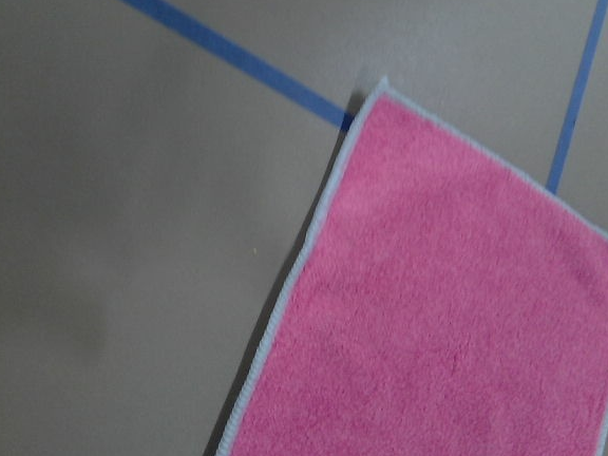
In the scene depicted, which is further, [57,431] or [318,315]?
[318,315]

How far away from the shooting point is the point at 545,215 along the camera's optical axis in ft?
0.957

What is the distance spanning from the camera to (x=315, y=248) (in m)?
0.232

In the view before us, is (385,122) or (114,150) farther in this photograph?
(385,122)

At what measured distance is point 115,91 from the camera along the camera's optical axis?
200 millimetres

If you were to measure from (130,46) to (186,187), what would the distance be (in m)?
0.062

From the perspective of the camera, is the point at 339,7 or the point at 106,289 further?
the point at 339,7

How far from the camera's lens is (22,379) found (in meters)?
0.186

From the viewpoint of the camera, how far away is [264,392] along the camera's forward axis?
22.1 centimetres

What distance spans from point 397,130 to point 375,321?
98 mm

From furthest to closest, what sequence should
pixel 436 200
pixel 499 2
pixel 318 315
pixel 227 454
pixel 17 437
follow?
1. pixel 499 2
2. pixel 436 200
3. pixel 318 315
4. pixel 227 454
5. pixel 17 437

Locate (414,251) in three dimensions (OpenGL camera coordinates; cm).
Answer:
(5.8, -1.2, -25.6)

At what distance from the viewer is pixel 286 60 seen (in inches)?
9.08

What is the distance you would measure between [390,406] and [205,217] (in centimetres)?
13.1

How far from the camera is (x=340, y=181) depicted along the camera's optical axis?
0.778 feet

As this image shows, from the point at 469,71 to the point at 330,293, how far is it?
0.149 m

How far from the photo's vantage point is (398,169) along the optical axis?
249 millimetres

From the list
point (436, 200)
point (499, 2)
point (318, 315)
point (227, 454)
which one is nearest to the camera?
point (227, 454)

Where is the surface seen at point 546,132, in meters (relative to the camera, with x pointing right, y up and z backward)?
(0.148, 0.059, -0.298)

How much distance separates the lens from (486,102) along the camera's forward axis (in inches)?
10.99

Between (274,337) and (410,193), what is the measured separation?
0.100 meters

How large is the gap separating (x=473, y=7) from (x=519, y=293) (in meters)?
0.166

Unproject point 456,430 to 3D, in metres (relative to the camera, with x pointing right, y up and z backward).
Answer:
(0.081, -0.107, -0.260)
